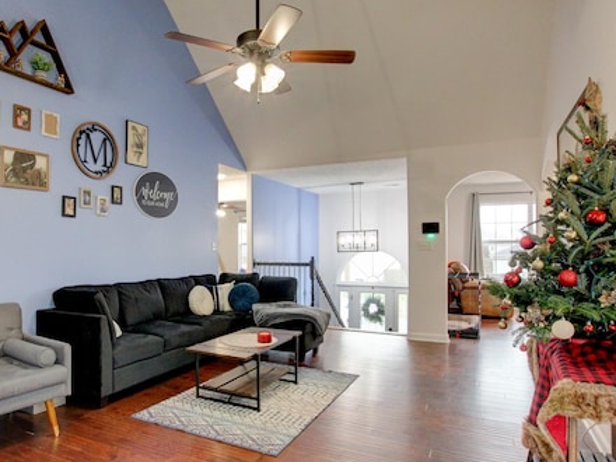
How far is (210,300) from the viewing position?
5.05m

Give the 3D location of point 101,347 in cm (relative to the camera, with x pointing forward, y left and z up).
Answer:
(320, 164, -93)

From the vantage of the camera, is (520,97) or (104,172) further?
(520,97)

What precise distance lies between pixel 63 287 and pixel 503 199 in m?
8.35

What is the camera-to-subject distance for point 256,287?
5.63m

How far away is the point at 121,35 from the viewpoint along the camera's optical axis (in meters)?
4.48

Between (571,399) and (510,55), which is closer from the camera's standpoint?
(571,399)

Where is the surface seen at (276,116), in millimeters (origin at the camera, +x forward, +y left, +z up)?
(6124, 475, 1618)

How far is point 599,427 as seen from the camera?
3100mm

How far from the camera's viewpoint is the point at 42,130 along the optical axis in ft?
11.7

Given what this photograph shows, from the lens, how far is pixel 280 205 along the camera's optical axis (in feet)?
29.1

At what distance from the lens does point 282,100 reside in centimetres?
588

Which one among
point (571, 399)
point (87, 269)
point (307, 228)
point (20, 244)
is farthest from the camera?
point (307, 228)

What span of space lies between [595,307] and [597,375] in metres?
0.31

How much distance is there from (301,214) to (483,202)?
382 centimetres

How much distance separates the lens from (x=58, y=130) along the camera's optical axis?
3.72 m

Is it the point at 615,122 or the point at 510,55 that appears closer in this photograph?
the point at 615,122

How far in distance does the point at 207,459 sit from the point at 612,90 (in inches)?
125

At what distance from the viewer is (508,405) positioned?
3.66 m

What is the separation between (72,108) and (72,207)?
3.12 ft

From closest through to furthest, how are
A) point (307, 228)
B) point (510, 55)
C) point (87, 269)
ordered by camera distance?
point (87, 269)
point (510, 55)
point (307, 228)

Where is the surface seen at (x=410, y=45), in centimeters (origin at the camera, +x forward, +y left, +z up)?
(499, -111, 205)

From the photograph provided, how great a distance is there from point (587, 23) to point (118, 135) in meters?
4.15
